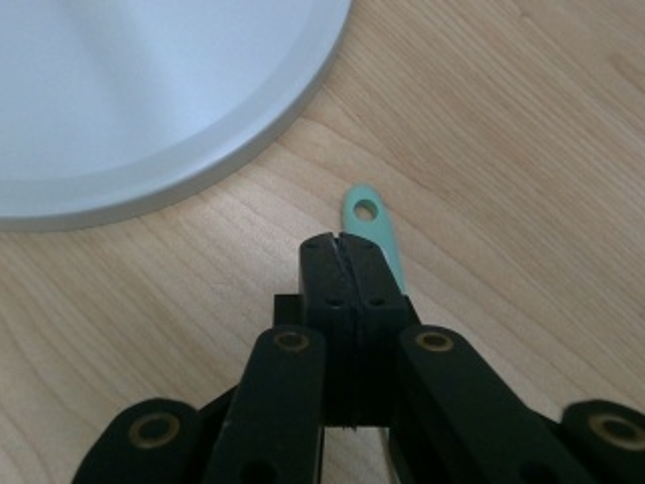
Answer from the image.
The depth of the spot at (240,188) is 141mm.
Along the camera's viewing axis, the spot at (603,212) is 153mm out.
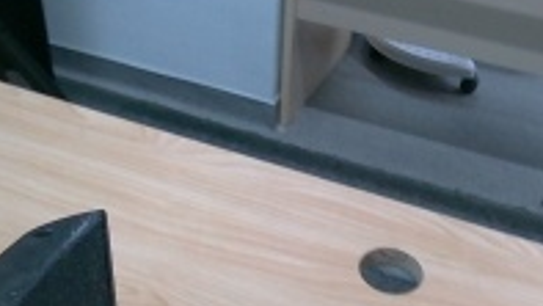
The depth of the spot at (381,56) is 2037mm.
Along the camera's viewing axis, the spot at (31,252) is 82mm out.
